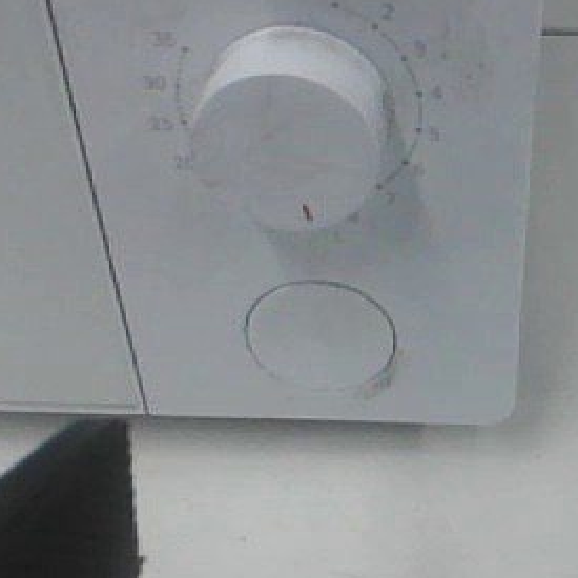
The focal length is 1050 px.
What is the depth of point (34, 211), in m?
0.233
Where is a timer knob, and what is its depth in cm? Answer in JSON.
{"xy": [291, 114], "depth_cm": 19.3}
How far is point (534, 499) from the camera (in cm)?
27.0
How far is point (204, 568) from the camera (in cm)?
25.4
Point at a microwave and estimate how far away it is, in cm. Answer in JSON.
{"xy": [146, 51], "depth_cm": 20.6}
